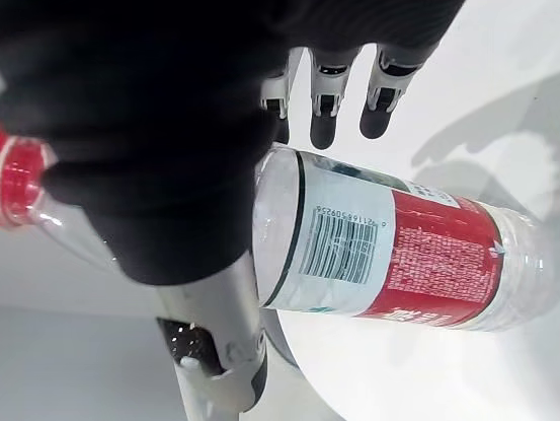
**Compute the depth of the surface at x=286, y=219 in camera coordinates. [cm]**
10.1 centimeters

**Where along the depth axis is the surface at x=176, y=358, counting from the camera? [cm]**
7.4 centimeters

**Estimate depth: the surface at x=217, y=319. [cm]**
7.5 centimeters

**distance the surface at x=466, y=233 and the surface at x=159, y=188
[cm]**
12.2 centimeters

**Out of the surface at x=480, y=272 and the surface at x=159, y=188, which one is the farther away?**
the surface at x=480, y=272

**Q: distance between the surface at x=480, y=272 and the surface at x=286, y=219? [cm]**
8.6 centimeters

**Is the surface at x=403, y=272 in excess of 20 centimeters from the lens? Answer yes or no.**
no

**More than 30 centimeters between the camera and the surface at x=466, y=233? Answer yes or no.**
no

